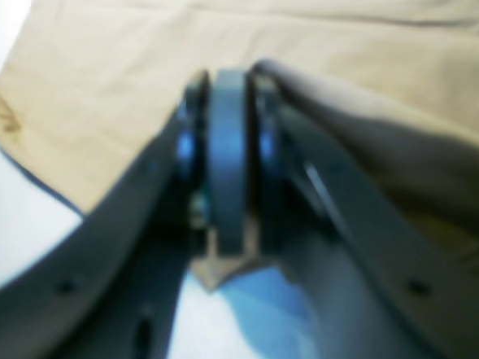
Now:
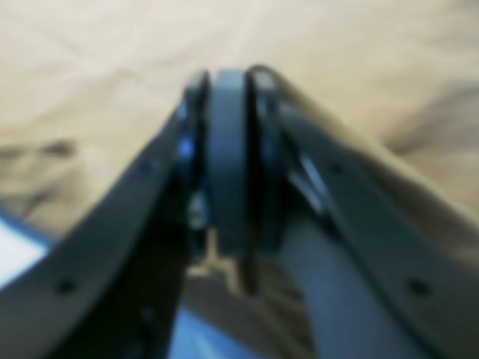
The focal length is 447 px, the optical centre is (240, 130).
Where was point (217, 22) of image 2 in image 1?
out of view
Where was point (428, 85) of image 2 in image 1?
out of view
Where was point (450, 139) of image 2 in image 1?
out of view
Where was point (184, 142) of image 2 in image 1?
on the gripper
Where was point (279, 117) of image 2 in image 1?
on the gripper
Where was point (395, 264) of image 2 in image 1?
on the gripper
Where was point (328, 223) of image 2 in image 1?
on the gripper
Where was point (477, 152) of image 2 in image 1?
out of view
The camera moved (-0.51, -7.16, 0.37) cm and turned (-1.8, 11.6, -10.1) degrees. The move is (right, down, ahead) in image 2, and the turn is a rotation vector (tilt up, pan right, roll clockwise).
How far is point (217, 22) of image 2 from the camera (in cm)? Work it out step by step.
Match in image 1: out of view, so can't triangulate
Depth by eye: about 30.8 cm
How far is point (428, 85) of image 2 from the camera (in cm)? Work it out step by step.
Match in image 1: out of view, so can't triangulate
Depth by eye: about 23.6 cm
